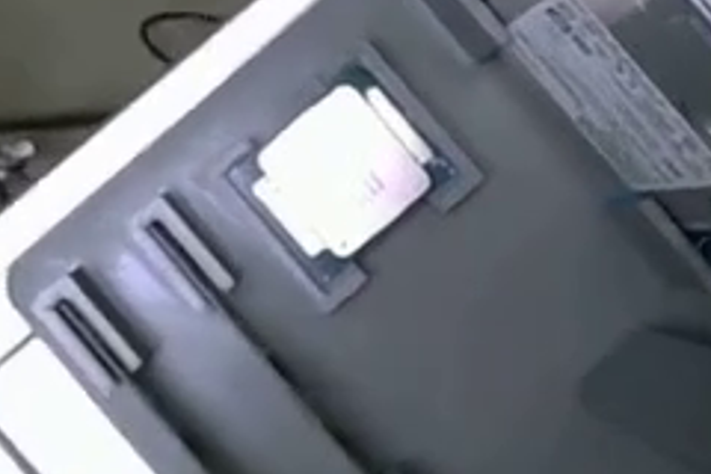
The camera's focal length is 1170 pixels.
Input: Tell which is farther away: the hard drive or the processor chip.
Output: the processor chip
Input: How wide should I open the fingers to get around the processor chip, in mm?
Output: roughly 53 mm
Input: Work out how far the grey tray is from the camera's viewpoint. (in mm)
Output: roughly 369 mm
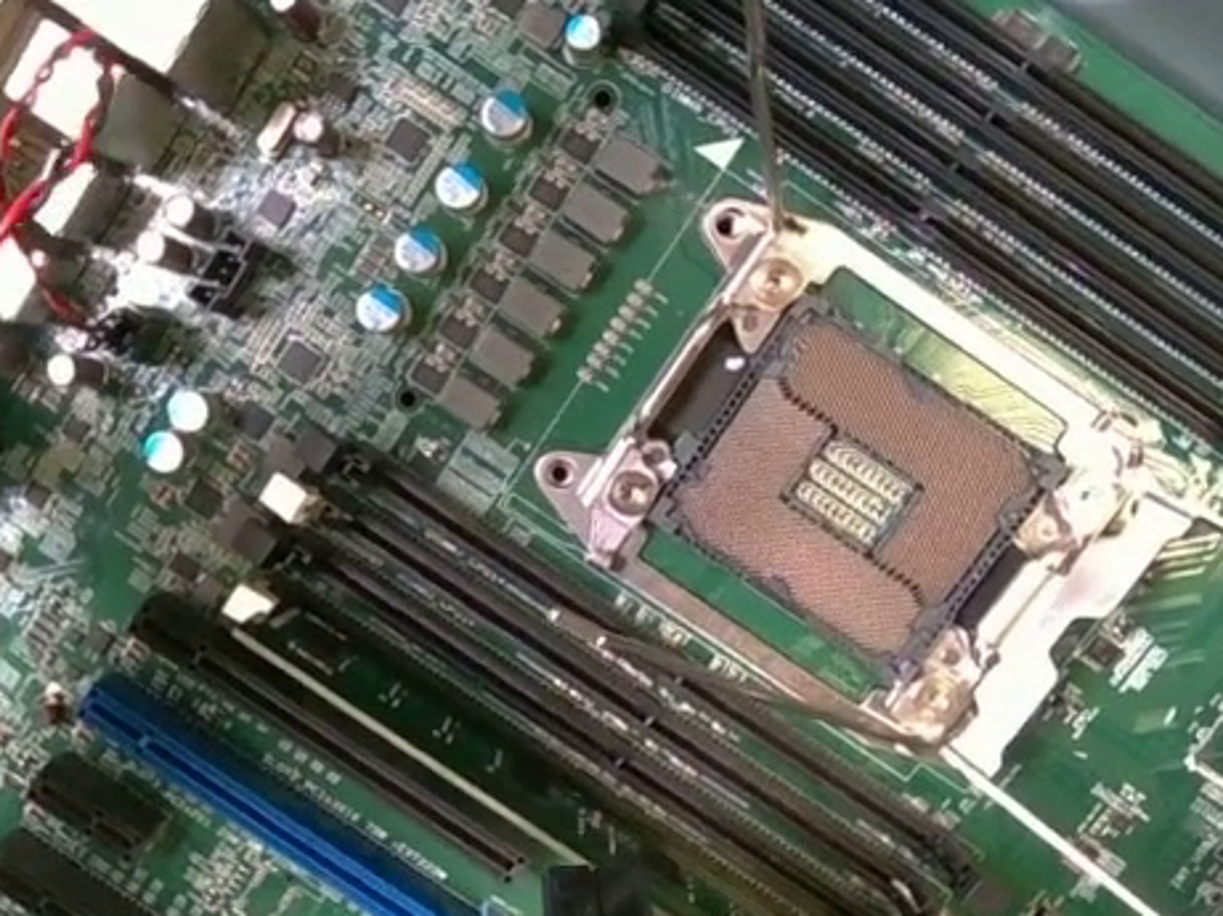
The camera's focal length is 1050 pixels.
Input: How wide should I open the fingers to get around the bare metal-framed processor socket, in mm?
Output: roughly 86 mm
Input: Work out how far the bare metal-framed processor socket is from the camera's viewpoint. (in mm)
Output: roughly 198 mm
